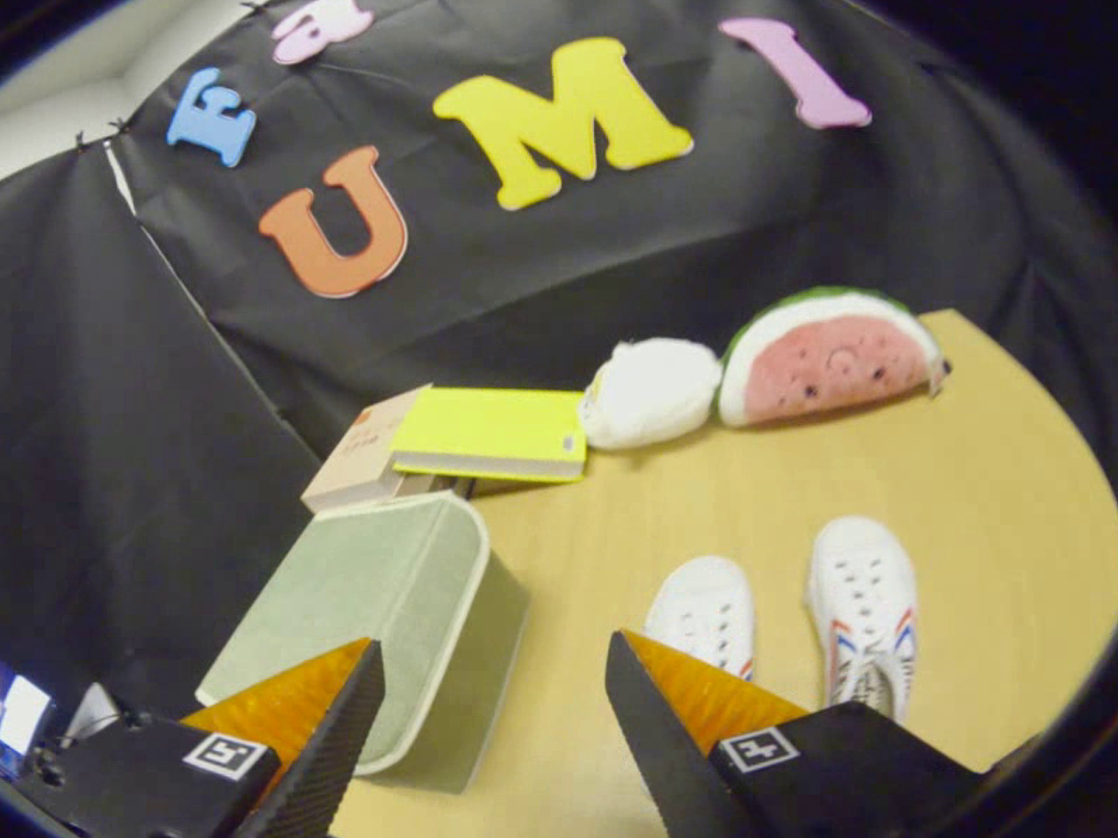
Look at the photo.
**Question:** What is the distance between the camera and the small white plush toy?
**Answer:** approximately 48.6 cm

**Question:** What size is the bright yellow book along its longest edge?
**Answer:** approximately 23.9 cm

